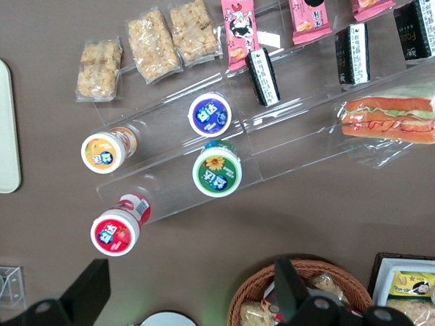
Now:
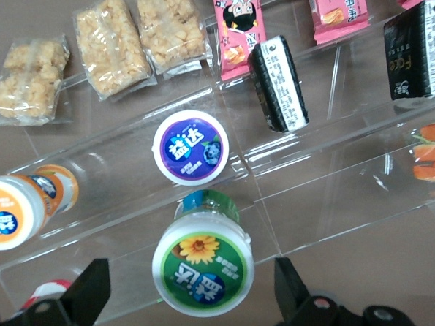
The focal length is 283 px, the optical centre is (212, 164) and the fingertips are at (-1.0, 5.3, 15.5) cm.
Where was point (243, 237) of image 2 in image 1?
[236, 158]
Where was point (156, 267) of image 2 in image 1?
[194, 171]
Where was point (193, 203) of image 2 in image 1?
[211, 145]
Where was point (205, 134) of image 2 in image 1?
[218, 107]
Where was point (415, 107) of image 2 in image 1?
[349, 89]
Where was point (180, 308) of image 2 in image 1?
[205, 192]
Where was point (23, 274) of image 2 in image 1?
[111, 190]
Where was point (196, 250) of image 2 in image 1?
[213, 163]
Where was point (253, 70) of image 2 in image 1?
[247, 67]
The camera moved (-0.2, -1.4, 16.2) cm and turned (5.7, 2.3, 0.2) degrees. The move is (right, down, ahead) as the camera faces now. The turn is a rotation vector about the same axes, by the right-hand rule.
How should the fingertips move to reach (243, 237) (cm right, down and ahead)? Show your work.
Match in image 1: (236, 158)
Lens distortion: small
Without the rotation = (236, 158) rotated by (-5.7, -2.3, -0.2) degrees = (225, 186)
Disparity in y = 186 − 237 = -51 px
Pixels from centre = 186 − 164 = 22 px
Depth = (focal length × move down − pixels from centre × move ahead) ÷ disparity = (283 × (-1.4) − 22 × 16.2) ÷ (-51) = (-396.2 − 356.4) ÷ (-51) = -752.6 ÷ (-51) = 14.8 cm
Right of the camera = (x − centre x) × depth ÷ focal length = (243 − 212) × 14.8 ÷ 283 = 1.6 cm
Down from the camera = (y − centre y) × depth ÷ focal length = (237 − 164) × 14.8 ÷ 283 = 3.8 cm
Offset = (right, down, depth) − fingertips = (1.6, 3.8, 14.8) − (-1.0, 5.3, 15.5) = (2.6, -1.5, -0.7) cm
Between the fingers? maybe
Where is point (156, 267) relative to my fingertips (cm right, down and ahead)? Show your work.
Match in image 1: (194, 171)
Lens distortion: small
Without the rotation = (194, 171) rotated by (-5.7, -2.3, -0.2) degrees = (182, 199)
Disparity in y = 199 − 267 = -68 px
Pixels from centre = 199 − 164 = 35 px
Depth = (focal length × move down − pixels from centre × move ahead) ÷ disparity = (283 × (-1.4) − 35 × 16.2) ÷ (-68) = (-396.2 − 567) ÷ (-68) = -963.2 ÷ (-68) = 14.2 cm
Right of the camera = (x − centre x) × depth ÷ focal length = (156 − 212) × 14.2 ÷ 283 = -2.8 cm
Down from the camera = (y − centre y) × depth ÷ focal length = (267 − 164) × 14.2 ÷ 283 = 5.2 cm
Offset = (right, down, depth) − fingertips = (-2.8, 5.2, 14.2) − (-1.0, 5.3, 15.5) = (-1.8, -0.1, -1.3) cm
Between the fingers? yes
